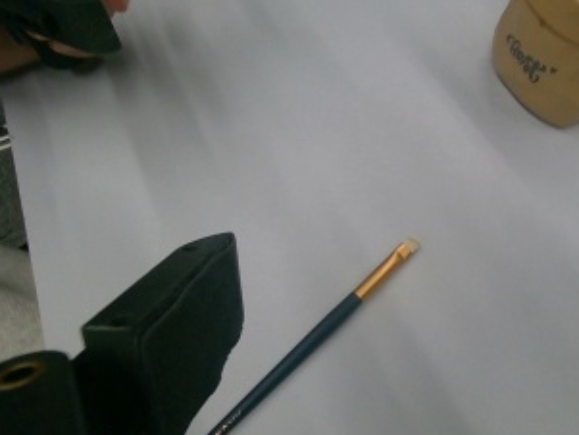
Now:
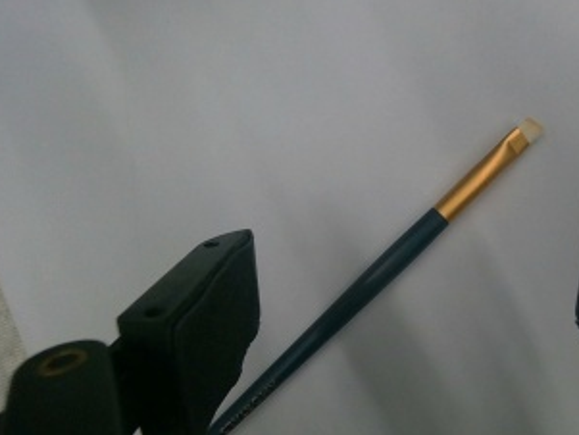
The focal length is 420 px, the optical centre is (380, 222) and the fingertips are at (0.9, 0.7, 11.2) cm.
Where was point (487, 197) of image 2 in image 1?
[388, 285]
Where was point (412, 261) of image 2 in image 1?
[340, 328]
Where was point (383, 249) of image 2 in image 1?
[321, 321]
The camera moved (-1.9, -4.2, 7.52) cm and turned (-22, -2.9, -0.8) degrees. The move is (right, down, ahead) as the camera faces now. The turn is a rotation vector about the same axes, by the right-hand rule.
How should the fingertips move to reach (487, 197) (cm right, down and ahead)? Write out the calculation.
Same point in image 1: (388, 285)
Lens distortion: small
With the camera's turn undone = (388, 285) rotated by (22, 2.9, 0.8) degrees = (410, 122)
Disparity in x = 410 − 487 = -77 px
Pixels from centre = 410 − 380 = 30 px
Depth = (focal length × move right − pixels from centre × move ahead) / disparity = (420 × (-1.9) − 30 × 7.52) / (-77) = (-798 − 225.6) / (-77) = -1023.6 / (-77) = 13.3 cm
Right of the camera = (x − centre x) × depth / focal length = (487 − 380) × 13.3 / 420 = 3.4 cm
Down from the camera = (y − centre y) × depth / focal length = (197 − 222) × 13.3 / 420 = -0.8 cm
Offset = (right, down, depth) − fingertips = (3.4, -0.8, 13.3) − (0.9, 0.7, 11.2) = (2.5, -1.5, 2.1) cm
Between the fingers? no
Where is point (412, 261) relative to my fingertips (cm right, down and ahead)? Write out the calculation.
Same point in image 1: (340, 328)
Lens distortion: small
With the camera's turn undone = (340, 328) rotated by (22, 2.9, 0.8) degrees = (362, 164)
Disparity in y = 164 − 261 = -97 px
Pixels from centre = 164 − 222 = -58 px
Depth = (focal length × move down − pixels from centre × move ahead) / disparity = (420 × (-4.2) − (-58) × 7.52) / (-97) = (-1764 − (-436.16)) / (-97) = -1327.84 / (-97) = 13.7 cm
Right of the camera = (x − centre x) × depth / focal length = (412 − 380) × 13.7 / 420 = 1.0 cm
Down from the camera = (y − centre y) × depth / focal length = (261 − 222) × 13.7 / 420 = 1.3 cm
Offset = (right, down, depth) − fingertips = (1.0, 1.3, 13.7) − (0.9, 0.7, 11.2) = (0.1, 0.6, 2.5) cm
Between the fingers? no
